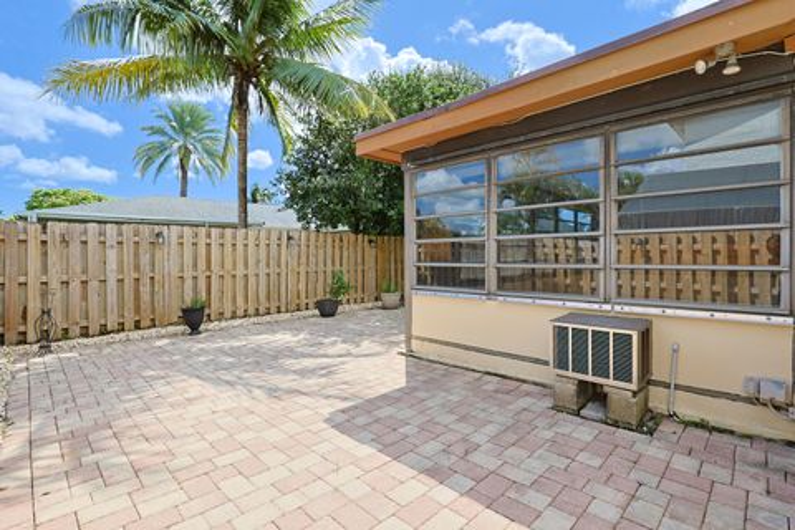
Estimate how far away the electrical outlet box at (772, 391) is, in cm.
276.0
